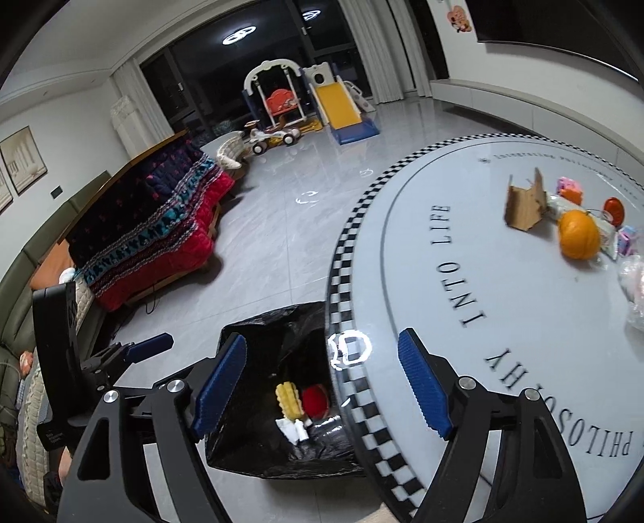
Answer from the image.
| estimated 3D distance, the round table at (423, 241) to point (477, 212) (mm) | 93 |
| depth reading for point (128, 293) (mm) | 1052 |
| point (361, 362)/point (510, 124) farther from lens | point (510, 124) |
